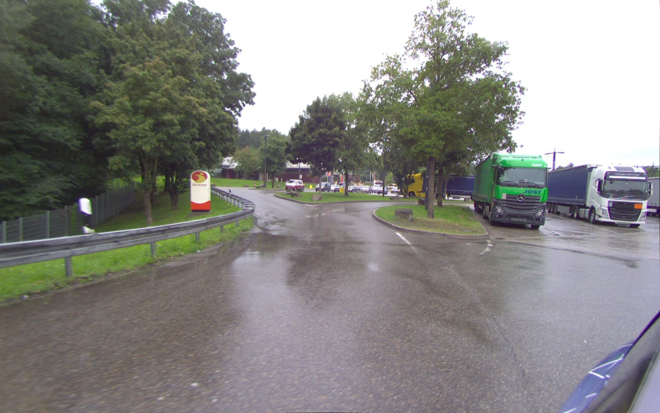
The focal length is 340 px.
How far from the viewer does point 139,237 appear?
6.56 m

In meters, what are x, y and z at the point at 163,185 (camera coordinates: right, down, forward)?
(-12.22, -1.22, 25.72)

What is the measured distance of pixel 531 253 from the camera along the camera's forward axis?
30.8ft

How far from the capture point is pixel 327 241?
10.8 metres

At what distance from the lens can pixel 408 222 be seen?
1535 cm

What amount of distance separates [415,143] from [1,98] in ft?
67.9

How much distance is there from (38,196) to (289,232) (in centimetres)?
1492

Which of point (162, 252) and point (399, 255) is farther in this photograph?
point (399, 255)

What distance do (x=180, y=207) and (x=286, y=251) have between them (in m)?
19.6

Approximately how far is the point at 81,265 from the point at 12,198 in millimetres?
16150

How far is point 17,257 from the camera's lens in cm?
455

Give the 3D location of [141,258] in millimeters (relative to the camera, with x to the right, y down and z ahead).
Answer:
(-3721, 1087, 6896)

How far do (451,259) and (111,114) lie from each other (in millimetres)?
17535

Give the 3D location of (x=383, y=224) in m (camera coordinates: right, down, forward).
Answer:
(2.67, 0.97, 15.80)

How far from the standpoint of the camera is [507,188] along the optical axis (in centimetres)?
1748

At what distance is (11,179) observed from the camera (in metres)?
18.1

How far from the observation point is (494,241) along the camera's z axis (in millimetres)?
11987

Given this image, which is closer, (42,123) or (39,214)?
(39,214)

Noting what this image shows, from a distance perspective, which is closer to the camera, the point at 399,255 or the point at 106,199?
the point at 399,255

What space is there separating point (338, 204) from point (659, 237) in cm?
1934

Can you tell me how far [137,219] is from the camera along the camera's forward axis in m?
23.9

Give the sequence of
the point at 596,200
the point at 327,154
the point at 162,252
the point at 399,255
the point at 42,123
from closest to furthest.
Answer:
the point at 162,252, the point at 399,255, the point at 42,123, the point at 596,200, the point at 327,154

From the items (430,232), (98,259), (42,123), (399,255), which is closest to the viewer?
(98,259)
